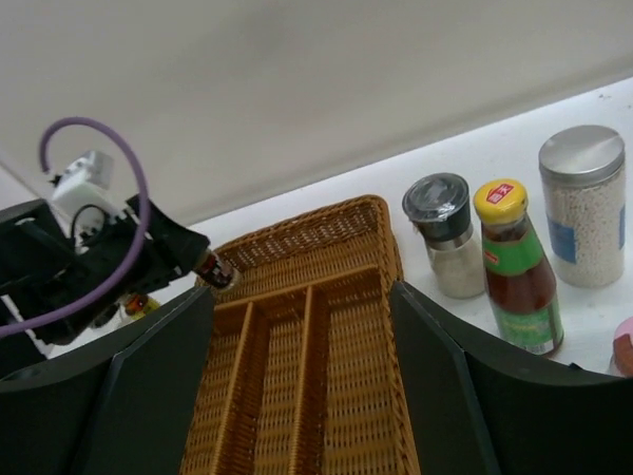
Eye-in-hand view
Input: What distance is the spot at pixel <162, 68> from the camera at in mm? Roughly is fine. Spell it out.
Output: six hundred fifty millimetres
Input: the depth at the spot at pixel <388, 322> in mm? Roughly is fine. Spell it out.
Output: four hundred two millimetres
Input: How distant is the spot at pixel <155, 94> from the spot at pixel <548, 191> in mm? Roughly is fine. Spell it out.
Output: six hundred eight millimetres
